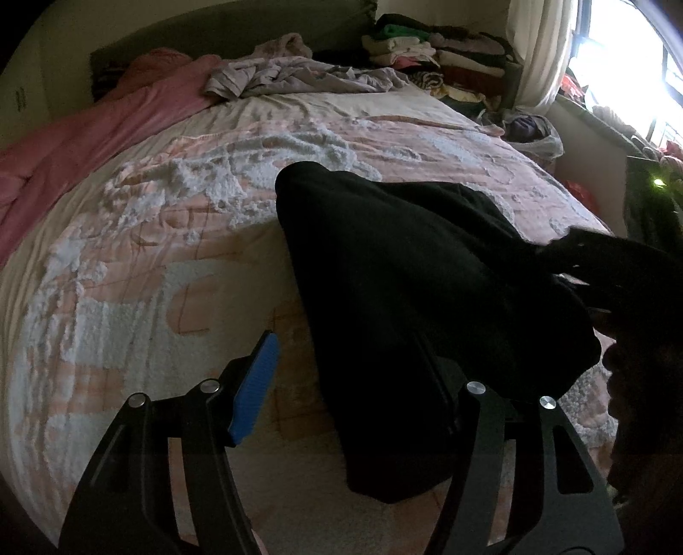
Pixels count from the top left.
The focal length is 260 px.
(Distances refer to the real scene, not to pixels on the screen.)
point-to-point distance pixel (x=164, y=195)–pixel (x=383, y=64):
156 cm.
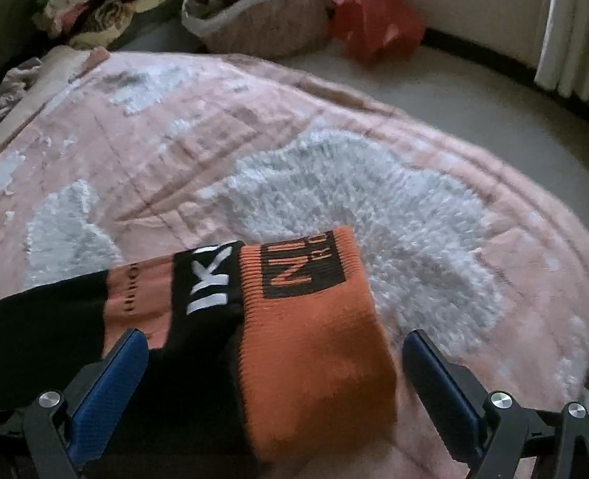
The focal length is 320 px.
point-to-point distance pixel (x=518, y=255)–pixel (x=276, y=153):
13 cm.
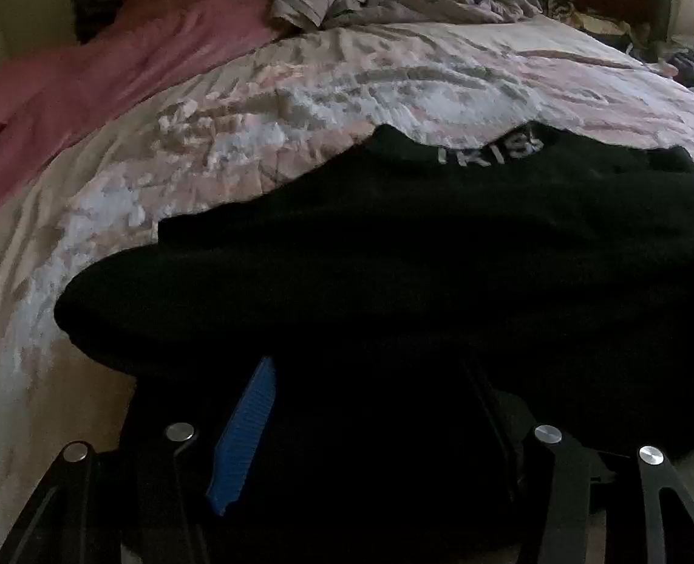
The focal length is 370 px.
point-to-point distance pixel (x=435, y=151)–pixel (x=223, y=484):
23 cm.
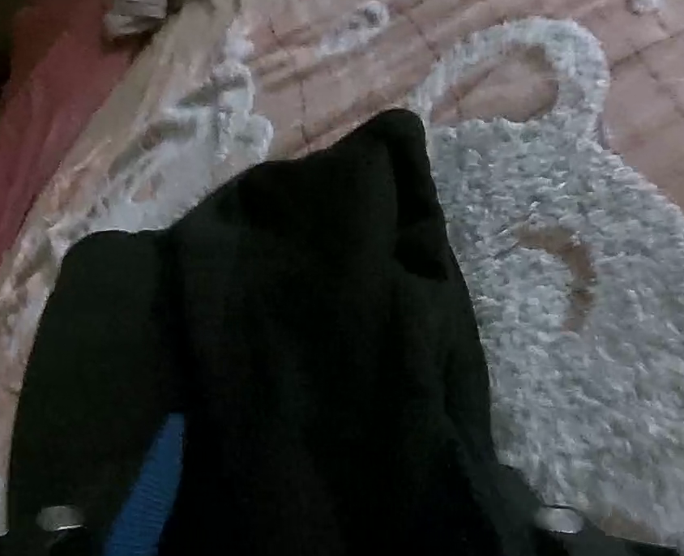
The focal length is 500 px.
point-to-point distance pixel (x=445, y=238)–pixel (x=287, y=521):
10 cm.
